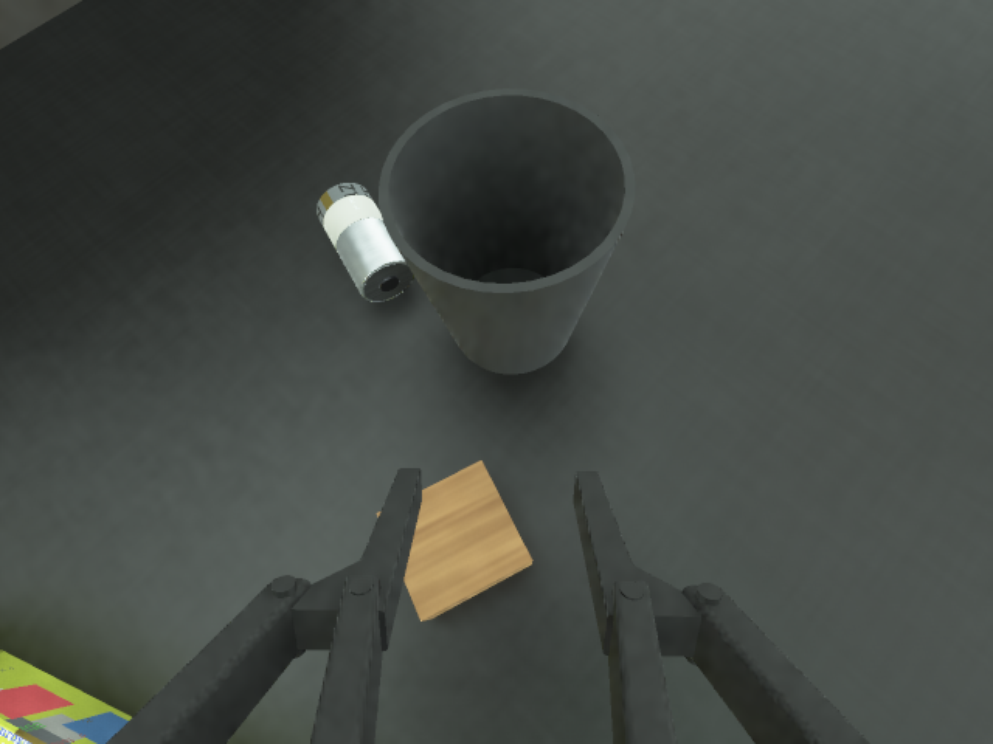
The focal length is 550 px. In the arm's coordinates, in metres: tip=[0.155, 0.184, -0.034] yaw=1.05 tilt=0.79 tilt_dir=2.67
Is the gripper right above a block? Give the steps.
Block: at (461, 543)
Spot straight below the gripper: (503, 508)
Offset right in the image ≈ -0.014 m
Offset up in the image ≈ -0.012 m
Image right, in the arm's axes = (cos(yaw), sin(yaw)) = (cos(1.05), sin(1.05)) = (0.498, 0.867)
Image up, in the arm's axes = (-sin(yaw), cos(yaw)) = (-0.867, 0.498)
Move = offset right · image right + offset up · image up = -0.014 · (0.498, 0.867) + (-0.012) · (-0.867, 0.498) = (0.003, -0.018) m
Goal = tip + move = (0.155, 0.184) + (0.003, -0.018) = (0.158, 0.166) m
Distance to move = √(0.003² + (-0.018)²) = 0.018 m
Lined up (within 0.02 m)? 0.018 < 0.02, so yes
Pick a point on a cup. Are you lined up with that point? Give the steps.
Cup: at (508, 217)
Spot straight below the gripper: (503, 508)
Offset right in the image ≈ 0.001 m
Offset up in the image ≈ 0.116 m
Image right, in the arm's axes = (cos(yaw), sin(yaw)) = (cos(1.05), sin(1.05)) = (0.498, 0.867)
Image up, in the arm's axes = (-sin(yaw), cos(yaw)) = (-0.867, 0.498)
Move = offset right · image right + offset up · image up = 0.001 · (0.498, 0.867) + 0.116 · (-0.867, 0.498) = (-0.100, 0.059) m
Goal = tip + move = (0.155, 0.184) + (-0.100, 0.059) = (0.055, 0.243) m
Distance to move = √((-0.100)² + 0.059²) = 0.116 m
Lined up (within 0.02 m)? 0.116 ≥ 0.02, so no
